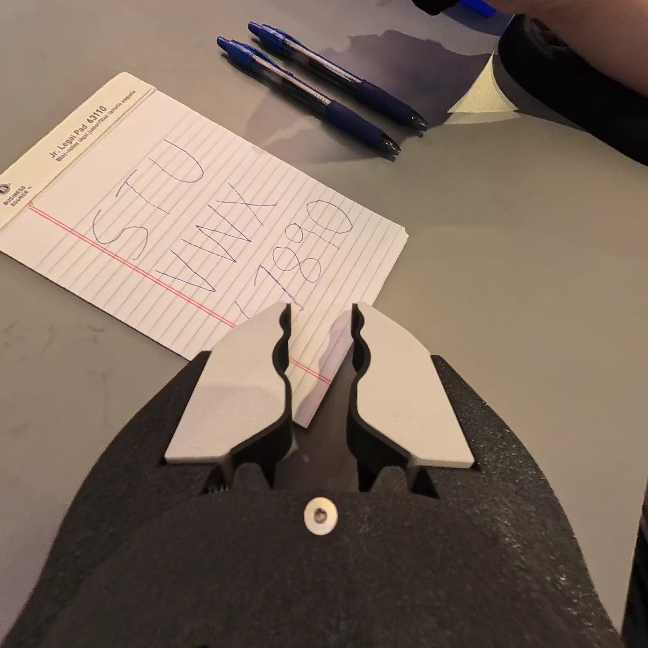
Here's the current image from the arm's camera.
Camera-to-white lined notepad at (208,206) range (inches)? 6.3 inches
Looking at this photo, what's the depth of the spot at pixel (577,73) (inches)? 8.0 inches
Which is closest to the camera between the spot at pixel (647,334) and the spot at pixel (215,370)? the spot at pixel (215,370)
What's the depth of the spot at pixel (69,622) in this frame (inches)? 1.5 inches
